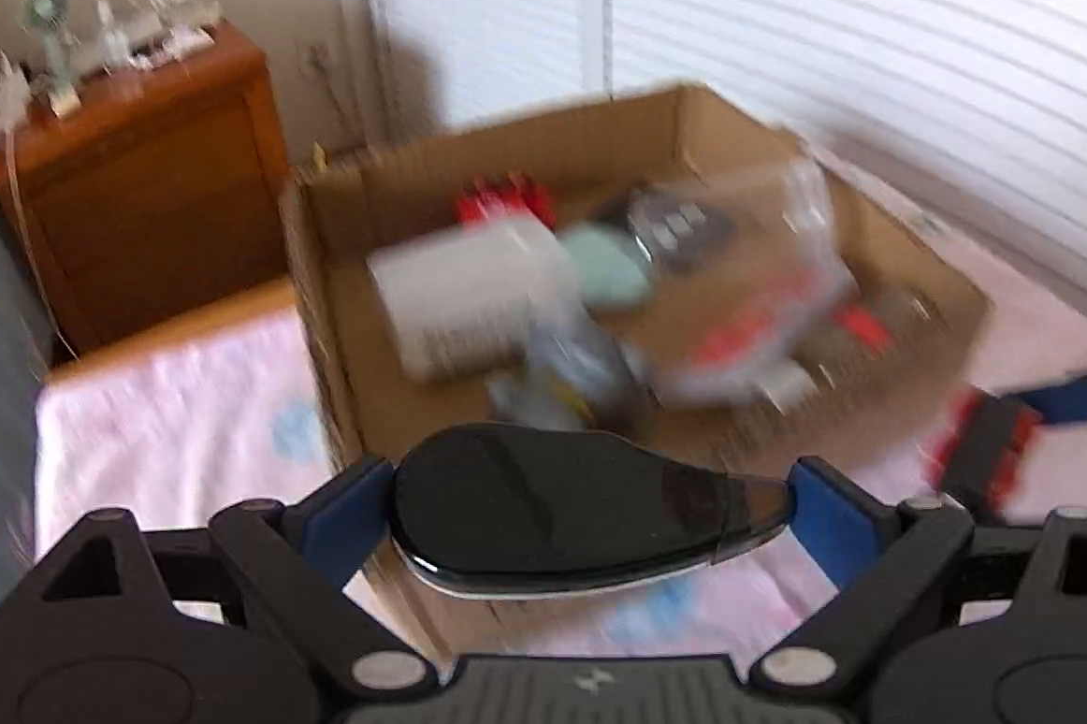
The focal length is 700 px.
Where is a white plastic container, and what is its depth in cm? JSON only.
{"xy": [463, 294], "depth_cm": 28.6}
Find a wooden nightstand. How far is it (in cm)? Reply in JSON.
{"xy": [146, 209], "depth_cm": 89.8}
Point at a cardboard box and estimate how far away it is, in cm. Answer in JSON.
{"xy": [588, 151], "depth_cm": 41.5}
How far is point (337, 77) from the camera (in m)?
1.409
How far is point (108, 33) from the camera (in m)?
0.887
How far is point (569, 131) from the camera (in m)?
0.401
